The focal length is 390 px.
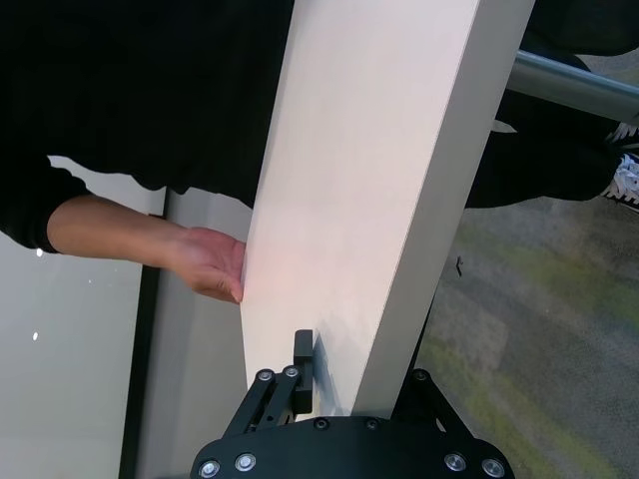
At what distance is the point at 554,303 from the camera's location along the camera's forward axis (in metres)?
0.995

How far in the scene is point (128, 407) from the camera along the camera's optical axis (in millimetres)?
1458

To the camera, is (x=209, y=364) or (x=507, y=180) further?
(x=209, y=364)

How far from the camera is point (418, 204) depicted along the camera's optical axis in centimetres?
11.0

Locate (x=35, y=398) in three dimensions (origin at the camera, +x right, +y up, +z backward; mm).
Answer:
(-991, -566, -1368)

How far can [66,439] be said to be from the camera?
1.433 meters

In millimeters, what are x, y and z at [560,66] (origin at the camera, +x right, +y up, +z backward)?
(183, 129, -290)

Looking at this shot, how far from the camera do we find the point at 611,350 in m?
0.837

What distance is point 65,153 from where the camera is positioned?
0.509 meters

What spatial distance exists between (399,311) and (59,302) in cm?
150.1

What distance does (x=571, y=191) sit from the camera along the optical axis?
0.731m

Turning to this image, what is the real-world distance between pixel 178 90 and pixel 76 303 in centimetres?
114.6

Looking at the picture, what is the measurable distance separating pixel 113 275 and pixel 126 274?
41 mm

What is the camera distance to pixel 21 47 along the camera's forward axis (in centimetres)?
41.7

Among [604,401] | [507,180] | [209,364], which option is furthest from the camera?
[209,364]

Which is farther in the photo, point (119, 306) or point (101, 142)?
point (119, 306)

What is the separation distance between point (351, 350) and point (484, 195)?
0.646 m

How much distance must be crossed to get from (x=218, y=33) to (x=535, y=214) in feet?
3.274

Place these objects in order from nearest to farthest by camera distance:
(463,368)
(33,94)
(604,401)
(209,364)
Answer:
(33,94) → (604,401) → (463,368) → (209,364)

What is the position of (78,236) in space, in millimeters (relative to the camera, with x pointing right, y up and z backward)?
(-296, 3, -484)

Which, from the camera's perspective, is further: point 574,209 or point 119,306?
point 119,306

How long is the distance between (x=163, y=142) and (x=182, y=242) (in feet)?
0.458

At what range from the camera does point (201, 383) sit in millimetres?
1511
